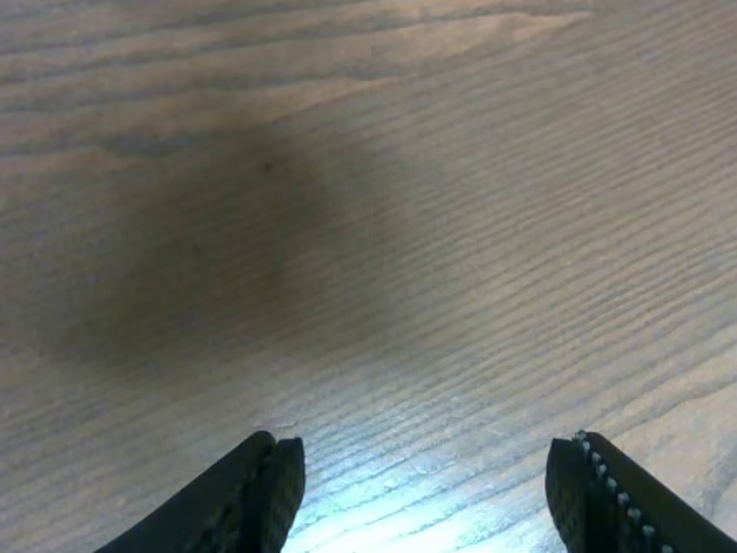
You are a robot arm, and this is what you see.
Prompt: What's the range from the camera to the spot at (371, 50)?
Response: 21.8 cm

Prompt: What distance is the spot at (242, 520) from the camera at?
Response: 8.1 cm

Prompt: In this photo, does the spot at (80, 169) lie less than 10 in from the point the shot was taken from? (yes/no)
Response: Yes

